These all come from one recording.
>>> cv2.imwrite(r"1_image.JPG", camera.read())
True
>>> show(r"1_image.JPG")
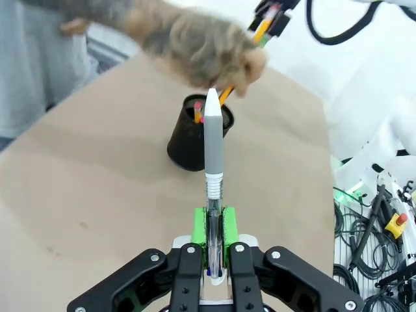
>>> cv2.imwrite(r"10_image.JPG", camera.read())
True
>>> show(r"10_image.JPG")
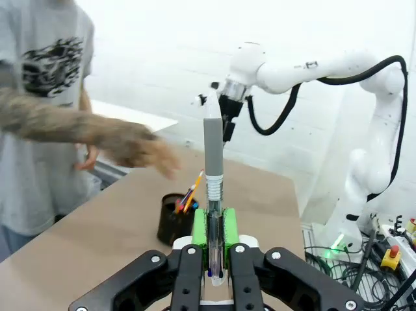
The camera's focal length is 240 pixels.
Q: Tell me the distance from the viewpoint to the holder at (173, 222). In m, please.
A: 0.475
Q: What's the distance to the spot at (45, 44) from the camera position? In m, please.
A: 0.411
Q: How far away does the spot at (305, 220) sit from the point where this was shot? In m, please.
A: 1.995
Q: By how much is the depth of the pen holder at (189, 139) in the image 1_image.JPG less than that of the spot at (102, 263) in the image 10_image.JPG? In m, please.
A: 0.068
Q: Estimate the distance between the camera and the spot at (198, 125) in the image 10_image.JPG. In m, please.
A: 2.018
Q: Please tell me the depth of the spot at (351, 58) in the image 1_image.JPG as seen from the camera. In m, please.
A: 1.384
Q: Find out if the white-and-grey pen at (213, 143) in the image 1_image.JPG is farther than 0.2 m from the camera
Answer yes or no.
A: No
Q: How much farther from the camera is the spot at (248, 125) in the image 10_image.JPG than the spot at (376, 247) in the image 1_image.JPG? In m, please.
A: 1.260
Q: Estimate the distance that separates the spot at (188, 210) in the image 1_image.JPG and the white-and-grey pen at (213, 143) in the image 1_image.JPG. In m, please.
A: 0.239
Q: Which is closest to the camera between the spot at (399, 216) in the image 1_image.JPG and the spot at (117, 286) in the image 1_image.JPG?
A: spot at (117, 286) in the image 1_image.JPG
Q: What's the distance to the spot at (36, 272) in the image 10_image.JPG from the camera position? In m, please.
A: 0.324
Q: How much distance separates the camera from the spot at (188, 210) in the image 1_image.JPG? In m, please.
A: 0.335
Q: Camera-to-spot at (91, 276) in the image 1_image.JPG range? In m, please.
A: 0.229
